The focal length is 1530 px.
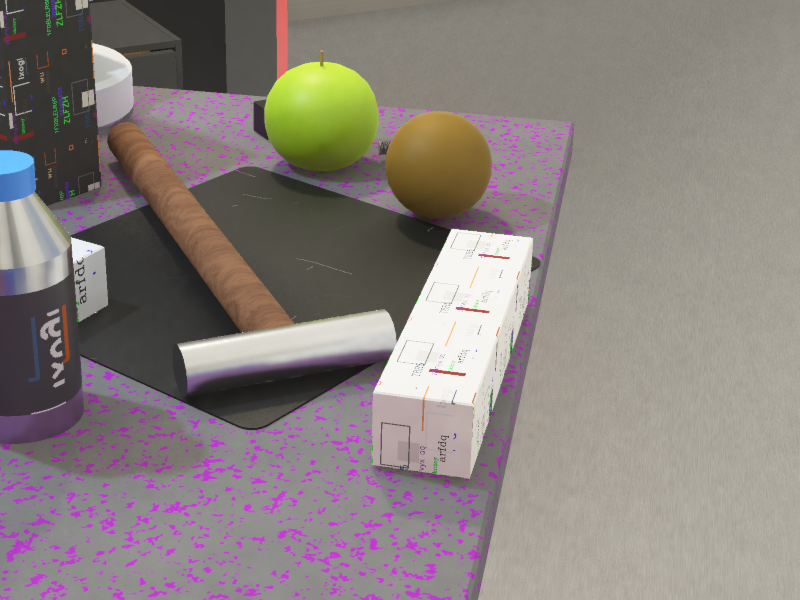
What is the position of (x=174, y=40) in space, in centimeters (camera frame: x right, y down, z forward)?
(-30.5, -35.1, 207.5)

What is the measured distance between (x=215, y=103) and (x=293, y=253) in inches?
11.10

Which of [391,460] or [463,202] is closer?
[391,460]

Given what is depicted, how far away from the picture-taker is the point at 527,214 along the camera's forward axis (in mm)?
978

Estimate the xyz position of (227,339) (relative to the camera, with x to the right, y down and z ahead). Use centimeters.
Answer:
(-8.5, 1.9, 75.5)

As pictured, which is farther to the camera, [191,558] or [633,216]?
[633,216]

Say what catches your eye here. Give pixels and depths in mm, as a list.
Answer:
- box (452, 356): 718 mm

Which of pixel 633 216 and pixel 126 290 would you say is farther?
pixel 633 216

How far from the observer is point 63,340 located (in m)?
0.708

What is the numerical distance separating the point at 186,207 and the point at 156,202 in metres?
0.035

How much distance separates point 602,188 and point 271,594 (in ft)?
8.477

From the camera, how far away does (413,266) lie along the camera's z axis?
90.0 cm

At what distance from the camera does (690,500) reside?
2.108m

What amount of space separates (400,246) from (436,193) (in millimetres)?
39

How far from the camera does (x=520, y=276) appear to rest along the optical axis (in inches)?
31.64

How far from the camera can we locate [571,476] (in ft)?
7.071

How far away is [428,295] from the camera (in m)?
0.775

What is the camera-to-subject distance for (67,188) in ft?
3.207
